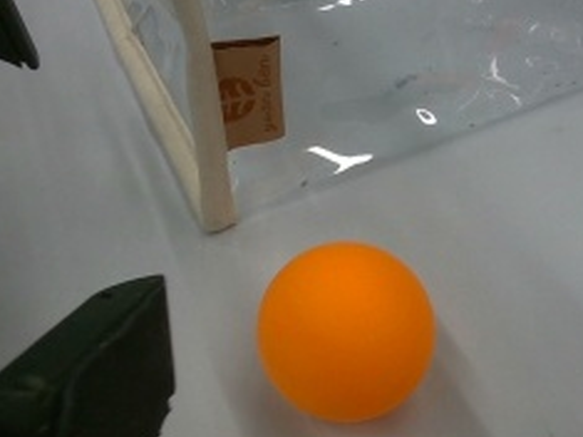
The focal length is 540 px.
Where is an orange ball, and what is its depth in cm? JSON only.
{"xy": [343, 333], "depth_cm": 10.6}
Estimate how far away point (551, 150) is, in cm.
18.3
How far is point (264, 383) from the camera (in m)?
0.139
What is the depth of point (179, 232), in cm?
16.8
